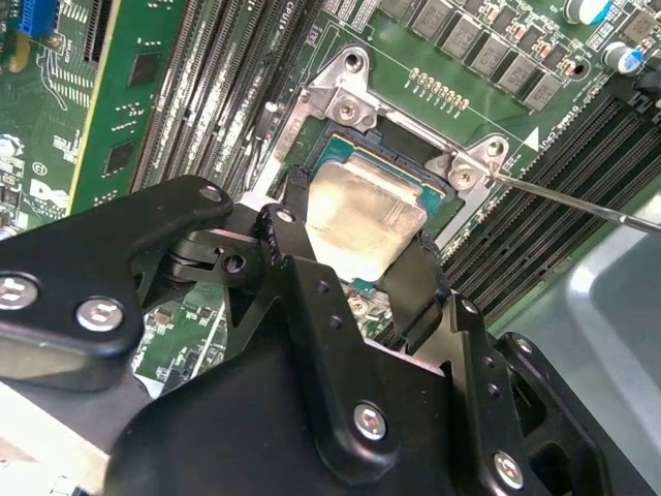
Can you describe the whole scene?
A black gripper with silver screws reaches over a green computer motherboard, with a metal-topped processor between its fingers at the socket. Rows of long dark memory slots run along both sides of the socket, and a thin metal rod extends to the right. A smooth grey surface is visible at the lower right.
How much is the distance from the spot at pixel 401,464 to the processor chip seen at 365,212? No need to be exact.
The distance is about 4 inches.
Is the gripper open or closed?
It is closed on the processor.
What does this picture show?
A black robotic gripper is holding a processor with a silver metal top over a socket on a green circuit board.
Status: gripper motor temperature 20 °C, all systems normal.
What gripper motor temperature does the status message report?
20 °C
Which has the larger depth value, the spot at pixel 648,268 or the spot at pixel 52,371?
The spot at pixel 648,268 sits farther back.
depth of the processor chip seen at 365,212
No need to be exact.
Around 6 inches.
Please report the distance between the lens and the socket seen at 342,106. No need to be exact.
It's roughly 5 inches from the lens.
